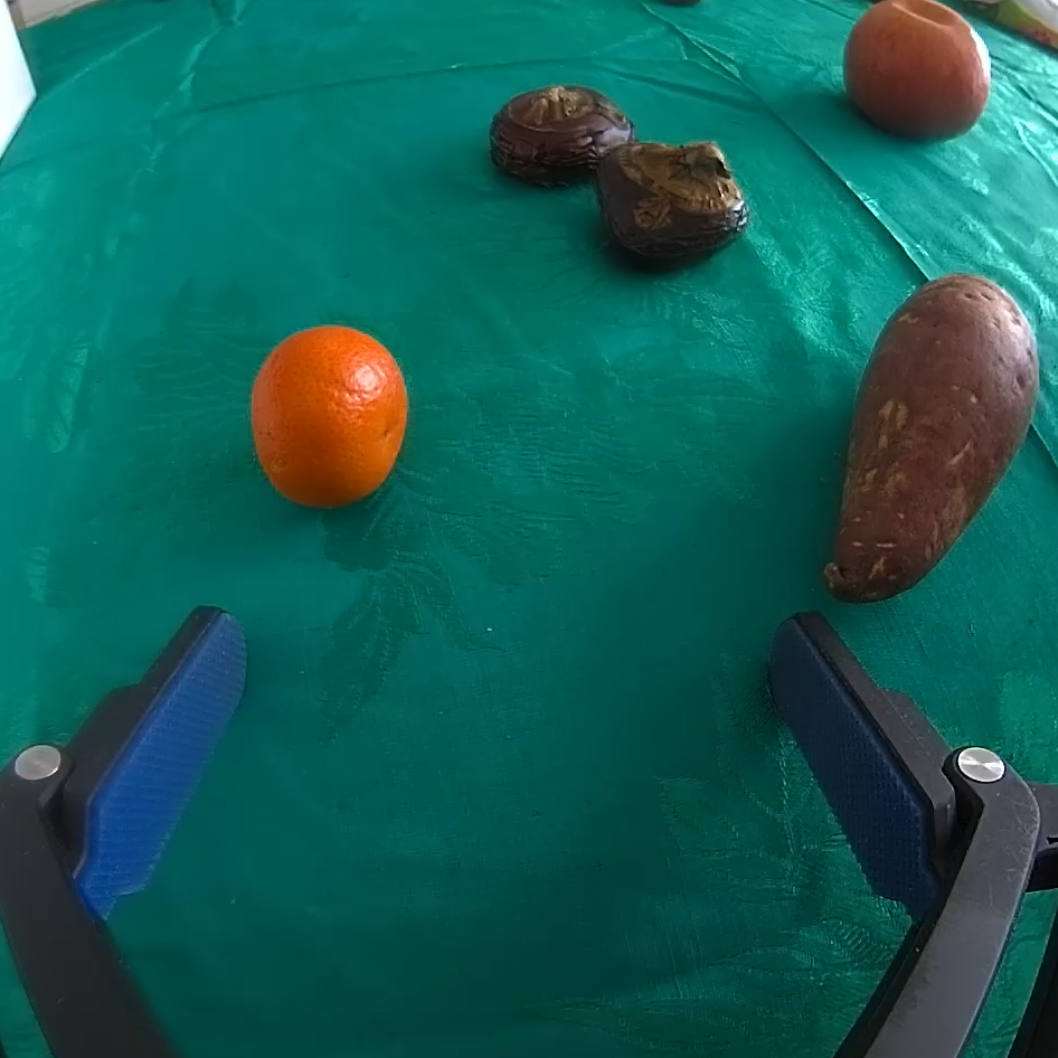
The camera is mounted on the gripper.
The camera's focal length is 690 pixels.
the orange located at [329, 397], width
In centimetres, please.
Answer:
2.8 centimetres
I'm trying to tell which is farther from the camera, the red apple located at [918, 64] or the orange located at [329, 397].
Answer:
the red apple
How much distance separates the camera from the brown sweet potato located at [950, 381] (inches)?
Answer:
4.3 inches
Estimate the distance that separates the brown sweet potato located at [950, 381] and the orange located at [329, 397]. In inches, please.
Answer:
4.5 inches
